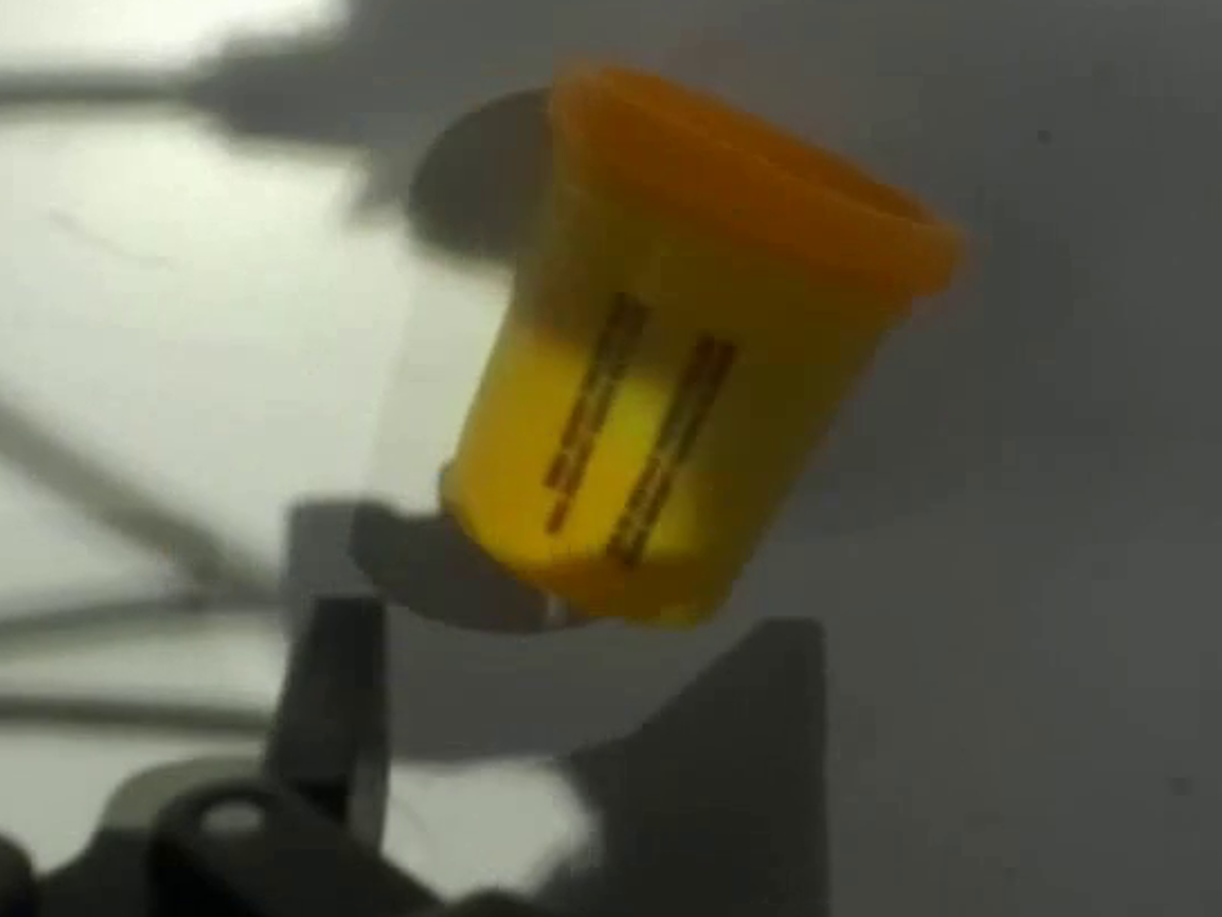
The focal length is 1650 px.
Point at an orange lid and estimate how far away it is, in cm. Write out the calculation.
Pixel: (652, 133)
Opposite edges: (551, 97), (955, 261)
Apparent size = sqrt((955 - 551)**2 + (261 - 97)**2) = 436 px
True size ~ 4.9 cm
Distance from the camera = focal length * true size / apparent size = 1650 * 4.9 / 436 = 18.5 cm
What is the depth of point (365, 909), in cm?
10.2
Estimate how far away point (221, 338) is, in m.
0.221
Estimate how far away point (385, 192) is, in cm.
21.7
